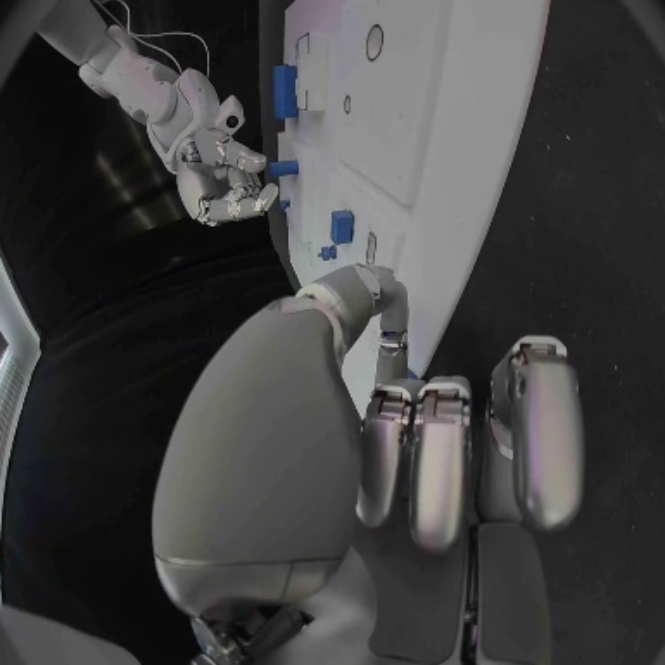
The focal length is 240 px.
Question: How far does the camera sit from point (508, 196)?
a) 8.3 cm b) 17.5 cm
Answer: a

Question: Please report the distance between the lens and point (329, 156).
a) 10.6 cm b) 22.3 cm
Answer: b

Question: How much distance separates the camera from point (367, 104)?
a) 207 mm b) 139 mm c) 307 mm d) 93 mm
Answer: b

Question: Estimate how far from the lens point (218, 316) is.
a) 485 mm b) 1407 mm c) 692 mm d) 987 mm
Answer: d

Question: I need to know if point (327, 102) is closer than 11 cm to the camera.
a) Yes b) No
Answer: b

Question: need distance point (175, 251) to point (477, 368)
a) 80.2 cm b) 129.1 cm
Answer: b

